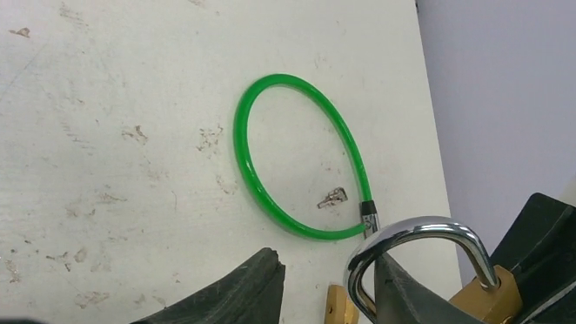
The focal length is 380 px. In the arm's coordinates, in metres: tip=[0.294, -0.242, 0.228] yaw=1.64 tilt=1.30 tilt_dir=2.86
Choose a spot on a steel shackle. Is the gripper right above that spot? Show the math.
Steel shackle: pixel (425, 226)
Where the gripper would land: (113, 279)
Offset right in the image ≈ 0.009 m
Offset up in the image ≈ 0.007 m
Image right, in the arm's axes = (cos(yaw), sin(yaw)) = (cos(1.64), sin(1.64)) = (-0.069, 0.998)
Image up, in the arm's axes = (-sin(yaw), cos(yaw)) = (-0.998, -0.069)
Move = offset right · image right + offset up · image up = 0.009 · (-0.069, 0.998) + 0.007 · (-0.998, -0.069) = (-0.008, 0.008) m
Target = tip + move = (0.294, -0.242) + (-0.008, 0.008) = (0.286, -0.234) m
Distance to move = √((-0.008)² + 0.008²) = 0.011 m
Lined up (within 0.02 m)? 0.011 < 0.02, so yes
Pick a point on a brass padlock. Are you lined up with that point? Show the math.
Brass padlock: pixel (492, 305)
Where the gripper would land: (113, 279)
Offset right in the image ≈ 0.057 m
Offset up in the image ≈ -0.019 m
Image right, in the arm's axes = (cos(yaw), sin(yaw)) = (cos(1.64), sin(1.64)) = (-0.069, 0.998)
Image up, in the arm's axes = (-sin(yaw), cos(yaw)) = (-0.998, -0.069)
Move = offset right · image right + offset up · image up = 0.057 · (-0.069, 0.998) + (-0.019) · (-0.998, -0.069) = (0.015, 0.058) m
Target = tip + move = (0.294, -0.242) + (0.015, 0.058) = (0.309, -0.184) m
Distance to move = √(0.015² + 0.058²) = 0.060 m
Lined up (within 0.02 m)? 0.060 ≥ 0.02, so no
